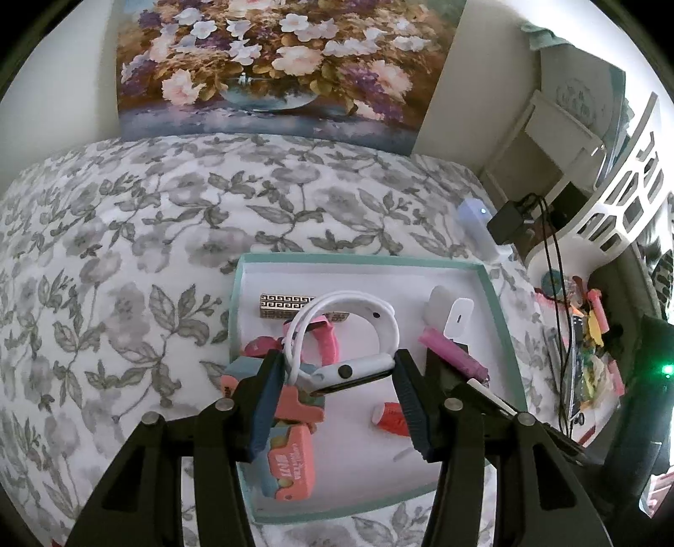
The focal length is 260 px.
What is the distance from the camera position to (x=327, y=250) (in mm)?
286

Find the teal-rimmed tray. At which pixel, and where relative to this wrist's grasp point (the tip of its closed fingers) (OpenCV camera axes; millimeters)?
[362,258], offset (27, -66, 126)

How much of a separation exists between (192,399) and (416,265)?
265 millimetres

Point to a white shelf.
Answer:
[623,211]

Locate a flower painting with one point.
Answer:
(278, 63)

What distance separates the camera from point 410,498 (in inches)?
5.90

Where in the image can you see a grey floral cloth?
(126, 253)

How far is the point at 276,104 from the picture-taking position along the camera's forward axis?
344 millimetres

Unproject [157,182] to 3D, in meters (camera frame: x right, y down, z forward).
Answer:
(-0.255, -0.152, 0.281)

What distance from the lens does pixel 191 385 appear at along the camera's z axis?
7.31 inches

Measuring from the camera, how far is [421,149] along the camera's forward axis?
0.494 metres

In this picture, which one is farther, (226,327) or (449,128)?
(449,128)

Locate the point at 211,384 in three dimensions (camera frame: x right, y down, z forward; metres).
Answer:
(-0.106, 0.081, 0.191)

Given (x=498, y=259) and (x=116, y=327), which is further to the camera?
(x=498, y=259)

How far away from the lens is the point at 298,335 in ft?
0.373

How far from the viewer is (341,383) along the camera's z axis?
101 millimetres

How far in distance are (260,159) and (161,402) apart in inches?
13.43

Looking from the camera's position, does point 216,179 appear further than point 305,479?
Yes

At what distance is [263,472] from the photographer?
5.61 inches

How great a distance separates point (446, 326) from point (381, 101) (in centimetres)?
38.1

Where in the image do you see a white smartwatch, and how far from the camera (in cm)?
[349,373], 10.2 cm

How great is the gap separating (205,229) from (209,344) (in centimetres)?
13.4
